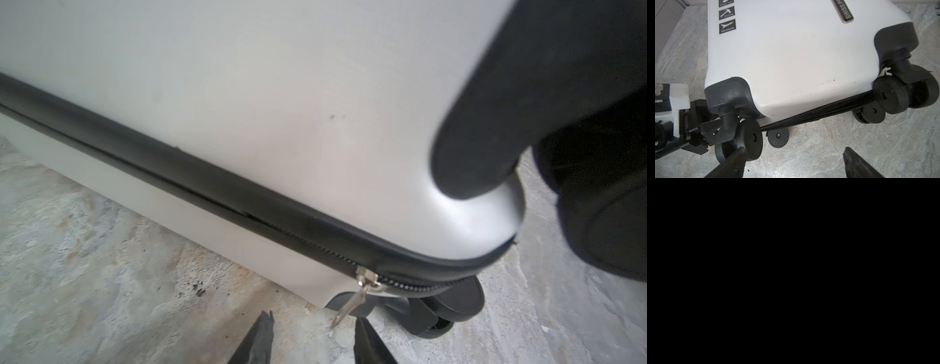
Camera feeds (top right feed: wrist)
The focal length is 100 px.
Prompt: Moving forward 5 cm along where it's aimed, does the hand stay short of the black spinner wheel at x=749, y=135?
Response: no

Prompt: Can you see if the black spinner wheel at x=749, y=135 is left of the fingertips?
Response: yes

